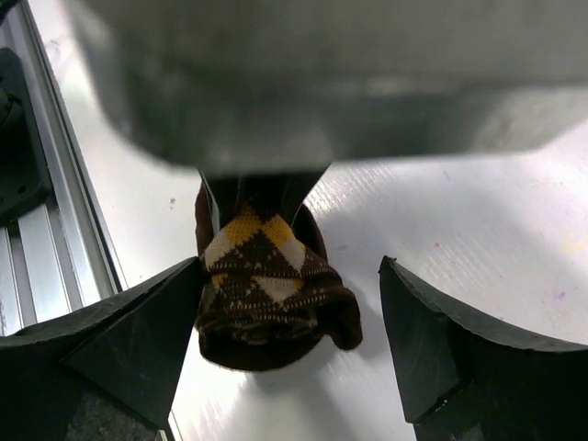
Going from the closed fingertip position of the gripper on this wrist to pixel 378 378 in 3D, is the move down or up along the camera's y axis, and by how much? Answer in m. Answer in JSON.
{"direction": "down", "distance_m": 0.055}

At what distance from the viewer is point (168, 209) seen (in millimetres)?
229

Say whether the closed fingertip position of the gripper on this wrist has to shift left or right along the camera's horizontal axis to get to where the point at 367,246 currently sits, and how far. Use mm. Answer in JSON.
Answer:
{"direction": "right", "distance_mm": 41}

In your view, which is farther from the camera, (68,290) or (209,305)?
(68,290)

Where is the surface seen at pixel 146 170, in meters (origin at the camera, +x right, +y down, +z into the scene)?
(-0.106, -0.033, 0.247)

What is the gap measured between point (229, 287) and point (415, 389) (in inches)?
2.78

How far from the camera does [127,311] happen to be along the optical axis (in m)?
0.09

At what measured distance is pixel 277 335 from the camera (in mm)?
146

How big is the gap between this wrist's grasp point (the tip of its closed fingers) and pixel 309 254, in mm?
9

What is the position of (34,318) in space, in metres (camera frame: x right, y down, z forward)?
(-0.157, 0.059, 0.210)

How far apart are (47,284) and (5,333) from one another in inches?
1.32

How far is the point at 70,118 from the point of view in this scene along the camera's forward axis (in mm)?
287

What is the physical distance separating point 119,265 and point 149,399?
0.455 feet

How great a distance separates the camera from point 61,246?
23.0 cm

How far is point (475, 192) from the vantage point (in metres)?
0.20

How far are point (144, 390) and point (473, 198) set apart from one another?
17.5cm

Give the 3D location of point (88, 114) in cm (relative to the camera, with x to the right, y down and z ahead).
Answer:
(-17.0, -8.3, 28.5)

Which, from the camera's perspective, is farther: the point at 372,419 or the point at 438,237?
the point at 438,237

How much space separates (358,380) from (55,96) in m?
0.33

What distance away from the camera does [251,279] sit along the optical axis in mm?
131

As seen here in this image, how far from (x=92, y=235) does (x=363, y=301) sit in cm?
17.5

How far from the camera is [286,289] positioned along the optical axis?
0.437 ft

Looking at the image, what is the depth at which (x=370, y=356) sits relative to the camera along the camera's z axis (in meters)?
0.17

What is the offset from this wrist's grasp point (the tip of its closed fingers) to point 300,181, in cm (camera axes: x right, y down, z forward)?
(0.5, -3.2, -1.9)

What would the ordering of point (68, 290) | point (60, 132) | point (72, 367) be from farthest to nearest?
point (60, 132) > point (68, 290) > point (72, 367)

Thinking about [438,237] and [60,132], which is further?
[60,132]

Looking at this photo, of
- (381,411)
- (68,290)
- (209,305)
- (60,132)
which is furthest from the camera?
(60,132)
